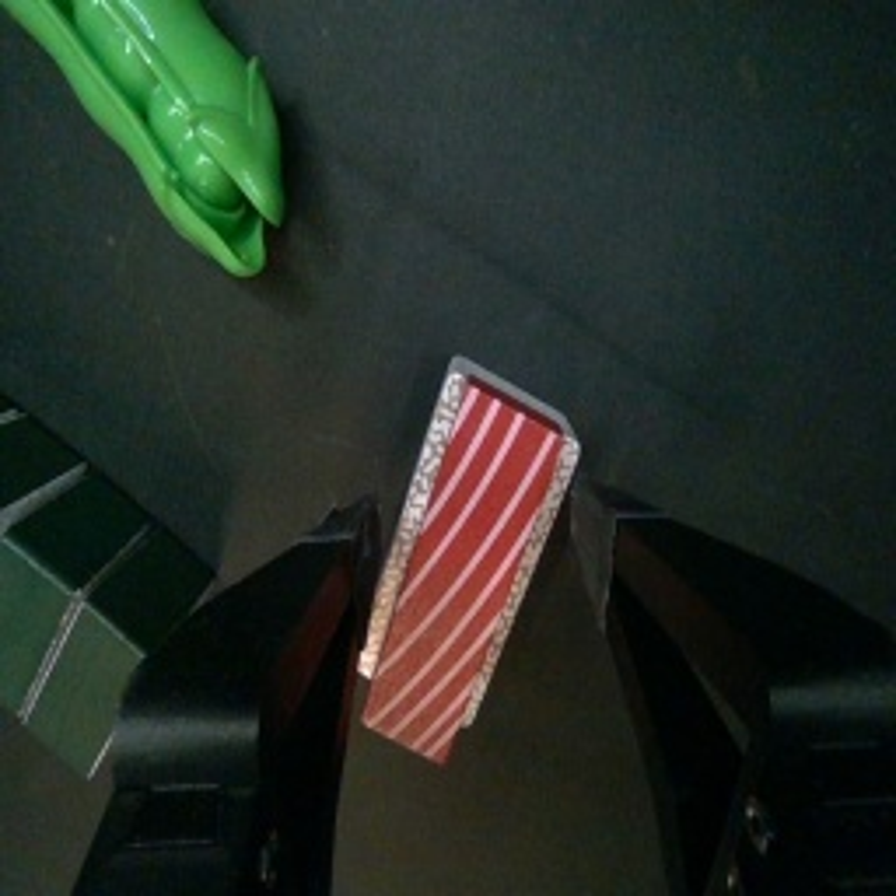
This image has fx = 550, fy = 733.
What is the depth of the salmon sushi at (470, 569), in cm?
14.6
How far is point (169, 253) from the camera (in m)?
0.166
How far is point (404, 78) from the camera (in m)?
0.152
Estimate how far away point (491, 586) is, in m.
0.147
